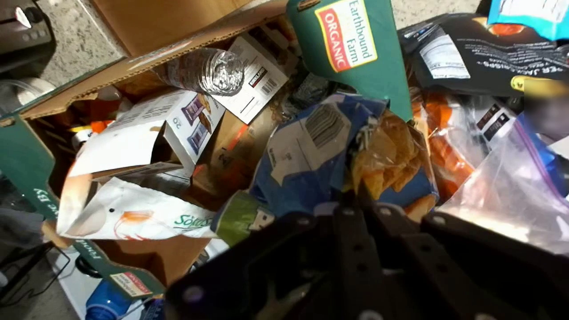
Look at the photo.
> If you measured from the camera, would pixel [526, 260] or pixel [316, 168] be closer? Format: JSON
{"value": "pixel [526, 260]"}
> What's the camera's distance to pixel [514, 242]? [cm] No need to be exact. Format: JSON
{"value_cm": 11}
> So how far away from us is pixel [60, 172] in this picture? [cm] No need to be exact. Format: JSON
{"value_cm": 54}
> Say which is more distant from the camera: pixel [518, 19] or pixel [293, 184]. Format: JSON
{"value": "pixel [518, 19]"}
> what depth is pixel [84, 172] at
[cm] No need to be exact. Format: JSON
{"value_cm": 47}
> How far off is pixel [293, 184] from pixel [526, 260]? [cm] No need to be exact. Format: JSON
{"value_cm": 10}
